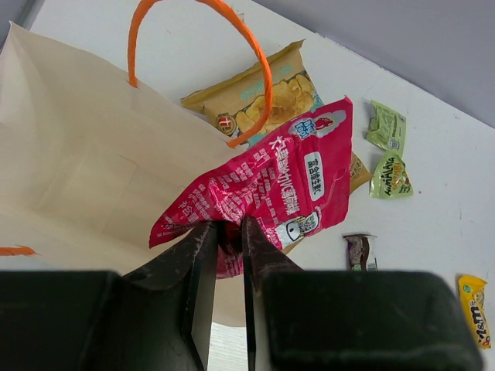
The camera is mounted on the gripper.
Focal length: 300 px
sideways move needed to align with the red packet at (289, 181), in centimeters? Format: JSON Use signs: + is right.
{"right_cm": 2.8}

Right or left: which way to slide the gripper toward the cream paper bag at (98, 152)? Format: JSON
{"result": "left"}

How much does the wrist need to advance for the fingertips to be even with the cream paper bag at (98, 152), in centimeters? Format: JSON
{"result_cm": 20.7}

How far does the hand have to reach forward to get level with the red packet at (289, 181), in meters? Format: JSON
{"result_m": 0.013}

